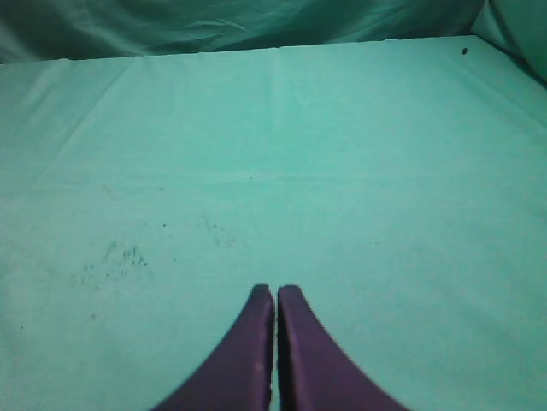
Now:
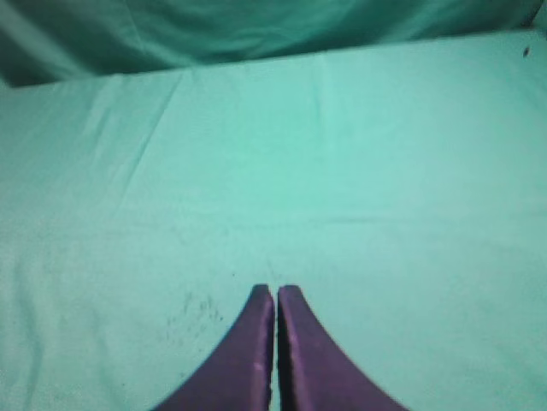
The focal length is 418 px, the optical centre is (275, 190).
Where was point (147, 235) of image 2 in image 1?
[74, 191]
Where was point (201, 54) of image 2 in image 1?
[154, 44]
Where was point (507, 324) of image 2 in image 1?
[440, 263]
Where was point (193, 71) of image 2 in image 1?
[144, 58]
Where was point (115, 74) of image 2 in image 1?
[62, 58]
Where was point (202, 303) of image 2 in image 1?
[125, 251]
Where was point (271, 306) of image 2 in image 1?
on the gripper
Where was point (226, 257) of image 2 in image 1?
[157, 210]
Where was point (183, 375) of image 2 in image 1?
[94, 317]
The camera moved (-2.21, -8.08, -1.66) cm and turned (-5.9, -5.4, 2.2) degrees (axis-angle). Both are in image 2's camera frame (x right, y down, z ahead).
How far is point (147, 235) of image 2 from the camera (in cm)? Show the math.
Match in image 1: (74, 191)
Lens distortion: small
With the camera's turn undone = (74, 191) rotated by (5.9, 5.4, -2.2) degrees = (119, 155)
Parallax in y = 155 - 235 = -80 px
Pixels from centre = 155 - 190 = -35 px
Depth = (focal length * move down - pixels from centre * move ahead) / parallax = (418 * (-8.08) - (-35) * (-1.66)) / (-80) = (-3377.44 - 58.1) / (-80) = -3435.54 / (-80) = 42.9 cm
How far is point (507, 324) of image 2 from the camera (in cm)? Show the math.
Match in image 1: (440, 263)
Lens distortion: small
With the camera's turn undone = (440, 263) rotated by (5.9, 5.4, -2.2) degrees = (487, 214)
Parallax in y = 214 - 324 = -110 px
Pixels from centre = 214 - 190 = 24 px
Depth = (focal length * move down - pixels from centre * move ahead) / parallax = (418 * (-8.08) - 24 * (-1.66)) / (-110) = (-3377.44 - (-39.84)) / (-110) = -3337.6 / (-110) = 30.3 cm
